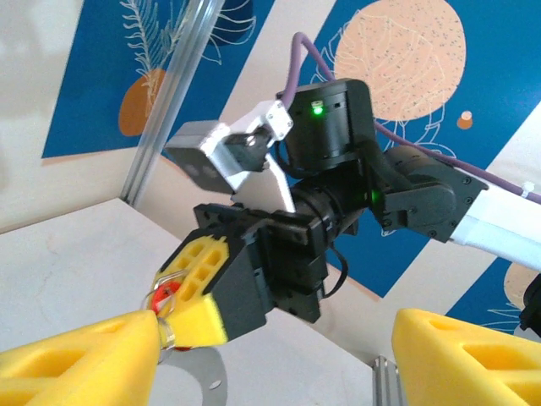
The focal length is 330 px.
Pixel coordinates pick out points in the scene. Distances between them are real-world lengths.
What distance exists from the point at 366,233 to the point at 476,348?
0.677 m

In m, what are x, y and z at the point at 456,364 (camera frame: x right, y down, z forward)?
(0.036, 0.031, 0.063)

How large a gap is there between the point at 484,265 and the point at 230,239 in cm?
66.7

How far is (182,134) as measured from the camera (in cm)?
19.9

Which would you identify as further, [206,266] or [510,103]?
[510,103]

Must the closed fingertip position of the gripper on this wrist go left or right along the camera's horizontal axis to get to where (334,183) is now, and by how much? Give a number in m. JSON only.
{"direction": "right", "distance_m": 0.050}

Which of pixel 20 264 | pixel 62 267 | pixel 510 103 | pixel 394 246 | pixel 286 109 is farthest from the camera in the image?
pixel 394 246

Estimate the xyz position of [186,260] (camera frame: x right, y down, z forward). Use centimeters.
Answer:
(-5.3, 3.6, 20.6)

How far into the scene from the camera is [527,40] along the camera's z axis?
0.575 m

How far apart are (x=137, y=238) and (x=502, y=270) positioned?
755mm

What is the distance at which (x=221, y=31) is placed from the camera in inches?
28.03

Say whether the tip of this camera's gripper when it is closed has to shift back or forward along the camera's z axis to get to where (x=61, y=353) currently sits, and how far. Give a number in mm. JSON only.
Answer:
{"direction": "back", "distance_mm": 22}

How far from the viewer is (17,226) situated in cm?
58.5

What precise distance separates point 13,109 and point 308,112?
17.79 inches

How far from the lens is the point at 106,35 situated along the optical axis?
531 mm

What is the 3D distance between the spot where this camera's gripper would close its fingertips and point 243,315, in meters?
0.106

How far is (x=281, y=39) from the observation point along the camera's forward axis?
0.684 m

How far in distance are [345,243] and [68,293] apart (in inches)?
21.11

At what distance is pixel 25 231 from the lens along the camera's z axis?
571mm

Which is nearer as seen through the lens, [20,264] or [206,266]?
[206,266]

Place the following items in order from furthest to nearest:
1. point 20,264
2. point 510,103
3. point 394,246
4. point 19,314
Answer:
point 394,246 → point 510,103 → point 20,264 → point 19,314

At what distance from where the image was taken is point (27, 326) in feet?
1.432

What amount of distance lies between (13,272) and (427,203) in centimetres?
56.9

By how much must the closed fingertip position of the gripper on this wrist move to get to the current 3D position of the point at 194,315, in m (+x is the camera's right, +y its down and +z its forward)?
(-0.042, 0.025, 0.081)

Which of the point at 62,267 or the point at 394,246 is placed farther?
the point at 394,246

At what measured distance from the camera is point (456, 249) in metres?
0.682

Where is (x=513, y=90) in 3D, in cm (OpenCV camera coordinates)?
(43.9, -20.4, 59.6)
